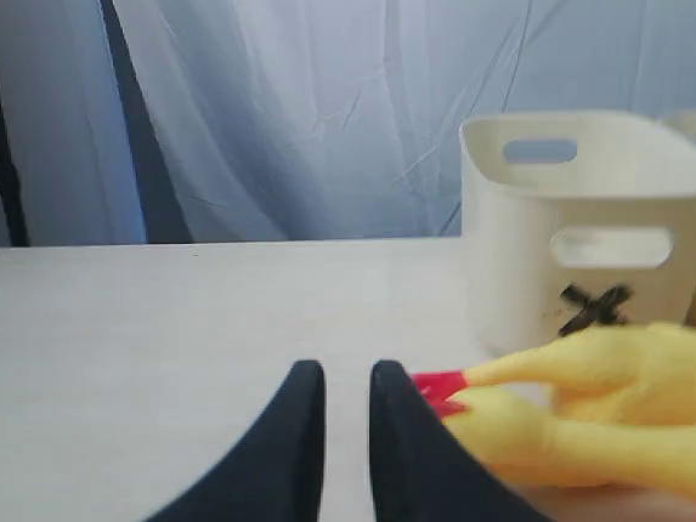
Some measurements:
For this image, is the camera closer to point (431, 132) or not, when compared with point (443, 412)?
No

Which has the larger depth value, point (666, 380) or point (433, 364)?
point (433, 364)

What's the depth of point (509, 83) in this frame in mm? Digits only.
753

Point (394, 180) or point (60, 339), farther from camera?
point (394, 180)

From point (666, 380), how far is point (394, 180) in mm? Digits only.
524

